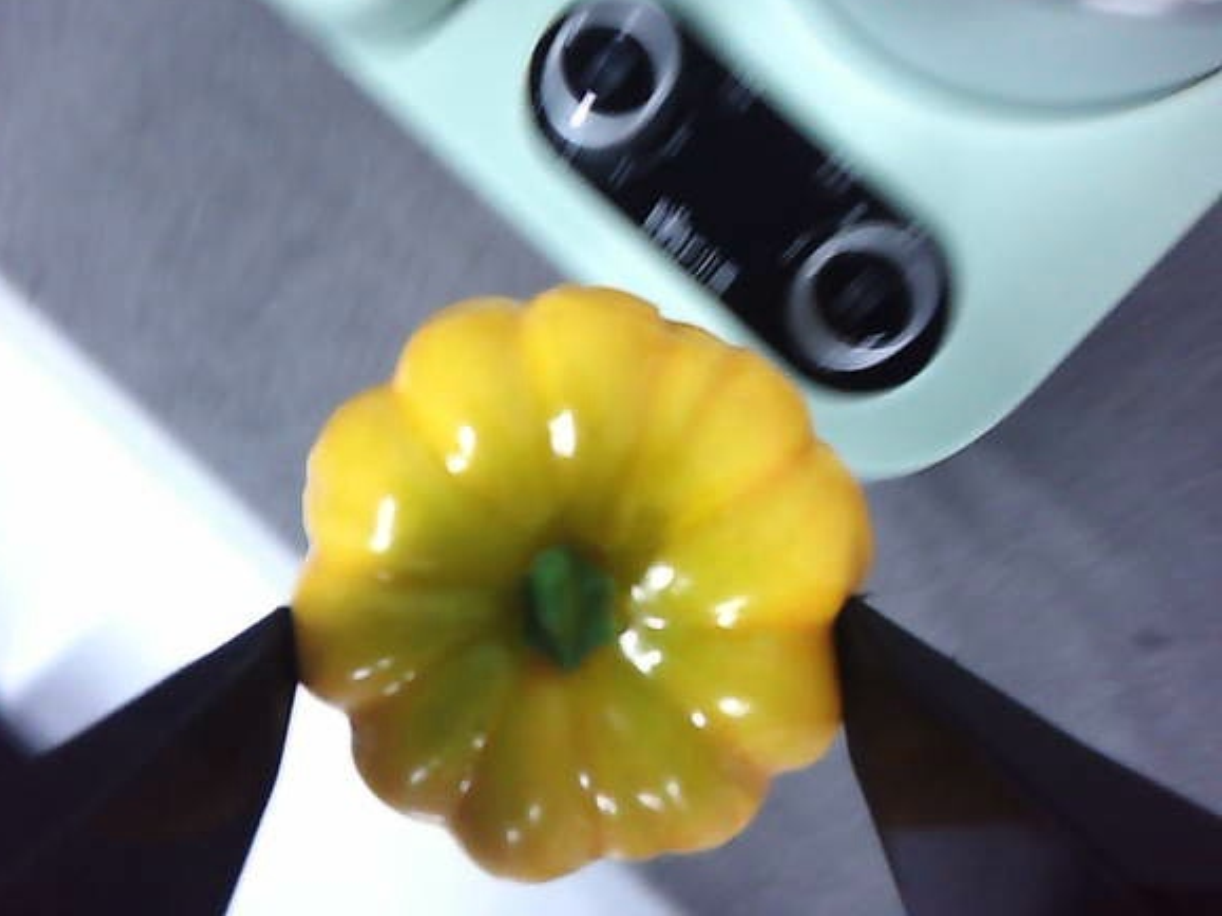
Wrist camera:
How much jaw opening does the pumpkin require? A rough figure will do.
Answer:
6 centimeters
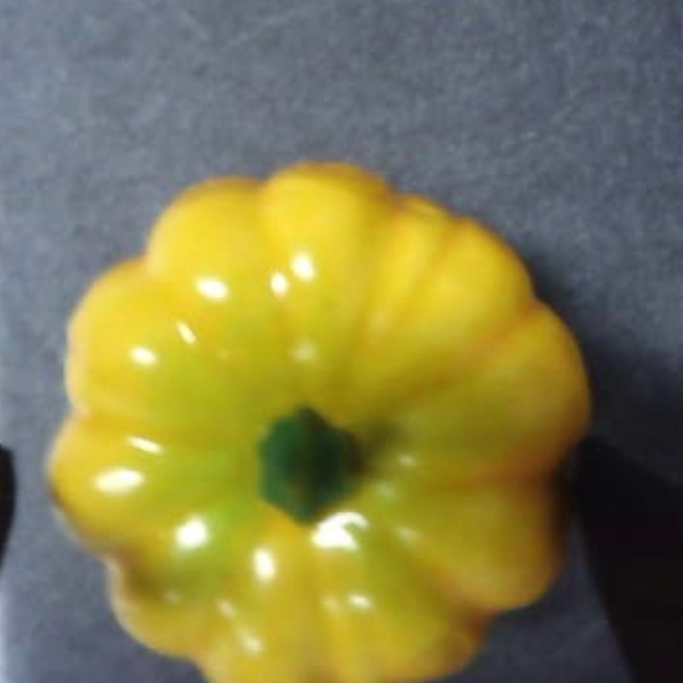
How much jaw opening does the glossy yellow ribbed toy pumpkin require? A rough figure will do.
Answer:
7 centimeters
